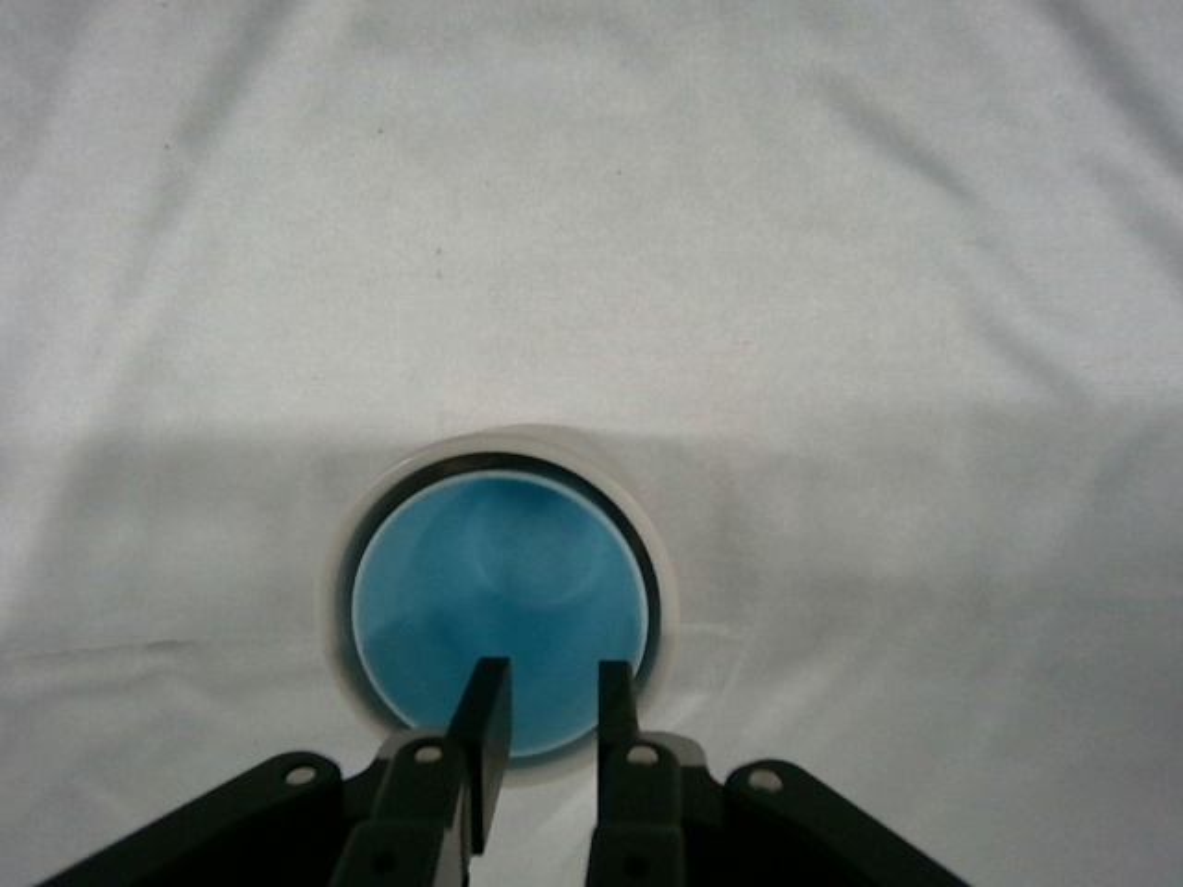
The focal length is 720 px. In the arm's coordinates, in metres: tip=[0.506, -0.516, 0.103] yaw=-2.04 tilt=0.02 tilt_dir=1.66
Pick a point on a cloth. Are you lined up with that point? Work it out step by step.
Cloth: pixel (836, 259)
Where the gripper would land: (567, 632)
Gap right in the image ~ 0.096 m
Gap up in the image ~ 0.119 m
Image right, in the arm's axes = (cos(yaw), sin(yaw)) = (cos(-2.04), sin(-2.04)) = (-0.452, -0.892)
Image up, in the arm's axes = (-sin(yaw), cos(yaw)) = (0.892, -0.452)
Move = gap right * image right + gap up * image up = 0.096 * (-0.452, -0.892) + 0.119 * (0.892, -0.452) = (0.063, -0.139) m
Target = tip + move = (0.506, -0.516) + (0.063, -0.139) = (0.569, -0.655) m
Distance to move = sqrt(0.063**2 + (-0.139)**2) = 0.153 m
Lined up (within 0.02 m)? 0.153 >= 0.02, so no
